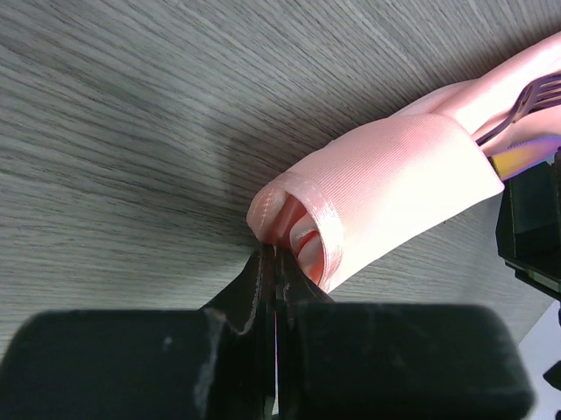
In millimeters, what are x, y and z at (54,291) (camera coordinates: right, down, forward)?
(-74, 26, 111)

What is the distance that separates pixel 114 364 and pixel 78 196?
0.085m

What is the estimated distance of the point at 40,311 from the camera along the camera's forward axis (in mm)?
111

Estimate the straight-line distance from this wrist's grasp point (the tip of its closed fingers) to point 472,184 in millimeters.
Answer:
97

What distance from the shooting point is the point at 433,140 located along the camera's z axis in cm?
13.9

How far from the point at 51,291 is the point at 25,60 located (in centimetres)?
7.0

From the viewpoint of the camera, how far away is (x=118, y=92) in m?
0.094

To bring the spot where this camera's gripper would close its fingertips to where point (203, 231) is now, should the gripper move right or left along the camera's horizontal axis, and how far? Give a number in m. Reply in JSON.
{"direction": "left", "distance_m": 0.026}

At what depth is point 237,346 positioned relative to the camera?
44 mm

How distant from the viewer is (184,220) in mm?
125

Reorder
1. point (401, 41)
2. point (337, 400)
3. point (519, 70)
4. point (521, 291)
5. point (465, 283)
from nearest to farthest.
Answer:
point (337, 400), point (401, 41), point (519, 70), point (465, 283), point (521, 291)

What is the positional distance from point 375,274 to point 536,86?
13.9 cm

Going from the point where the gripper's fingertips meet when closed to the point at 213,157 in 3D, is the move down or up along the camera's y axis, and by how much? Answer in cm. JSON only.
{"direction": "up", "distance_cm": 3.7}

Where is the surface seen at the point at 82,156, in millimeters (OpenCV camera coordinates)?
(-56, -16, 96)

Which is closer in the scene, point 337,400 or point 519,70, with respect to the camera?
point 337,400

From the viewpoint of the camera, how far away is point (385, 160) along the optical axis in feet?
0.422

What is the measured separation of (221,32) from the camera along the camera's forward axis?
10.1cm

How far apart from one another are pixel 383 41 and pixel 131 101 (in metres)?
0.097

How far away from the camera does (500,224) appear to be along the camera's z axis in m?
0.253

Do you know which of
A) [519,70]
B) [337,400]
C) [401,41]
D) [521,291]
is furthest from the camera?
[521,291]

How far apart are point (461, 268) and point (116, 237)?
282 mm

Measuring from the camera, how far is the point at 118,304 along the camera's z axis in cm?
12.6

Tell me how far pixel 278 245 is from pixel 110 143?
0.235 ft

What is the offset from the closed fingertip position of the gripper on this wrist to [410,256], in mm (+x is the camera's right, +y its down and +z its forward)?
(92, 13, 85)

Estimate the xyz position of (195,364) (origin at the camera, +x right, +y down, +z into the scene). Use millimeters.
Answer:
(-8, 14, 31)

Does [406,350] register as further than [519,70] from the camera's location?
No

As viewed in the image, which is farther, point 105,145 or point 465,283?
point 465,283
